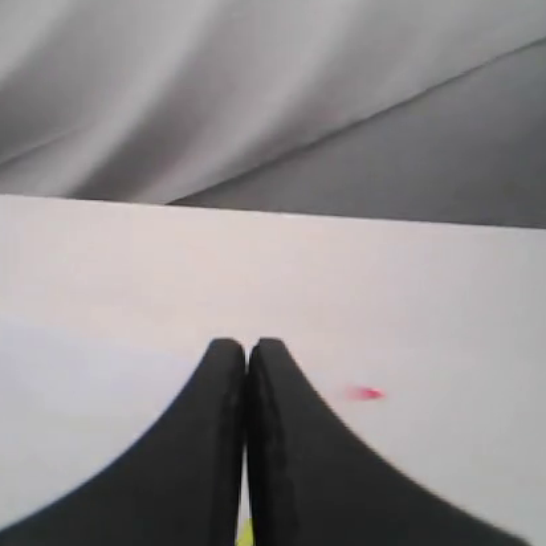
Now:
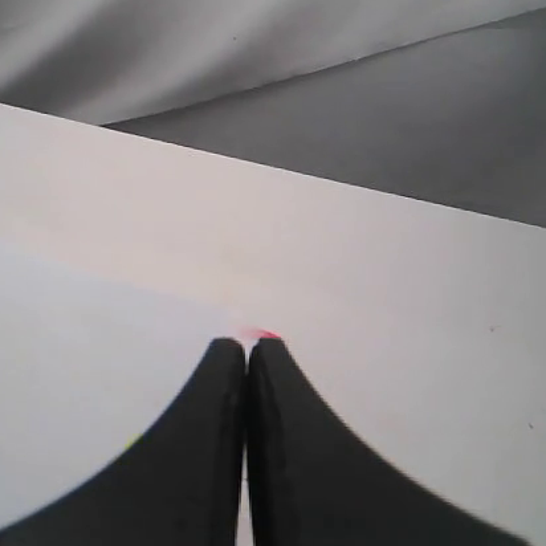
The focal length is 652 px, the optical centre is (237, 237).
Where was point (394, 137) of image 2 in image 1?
[462, 166]
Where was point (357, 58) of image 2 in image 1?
[411, 97]
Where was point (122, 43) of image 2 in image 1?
[184, 121]
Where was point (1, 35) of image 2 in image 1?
[76, 133]
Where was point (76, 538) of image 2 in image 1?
on the gripper
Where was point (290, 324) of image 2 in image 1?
[381, 377]
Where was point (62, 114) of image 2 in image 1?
[139, 196]
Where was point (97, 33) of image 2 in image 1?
[160, 117]
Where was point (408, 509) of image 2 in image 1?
on the gripper
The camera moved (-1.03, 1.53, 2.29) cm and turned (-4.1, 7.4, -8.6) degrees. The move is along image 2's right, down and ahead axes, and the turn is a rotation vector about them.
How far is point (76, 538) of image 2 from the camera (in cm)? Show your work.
In image 1: it moves with the camera, so can't triangulate
Depth by eye ≈ 5.5 cm
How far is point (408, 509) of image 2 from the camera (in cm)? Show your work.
In image 1: it moves with the camera, so can't triangulate
Depth by eye ≈ 6.3 cm
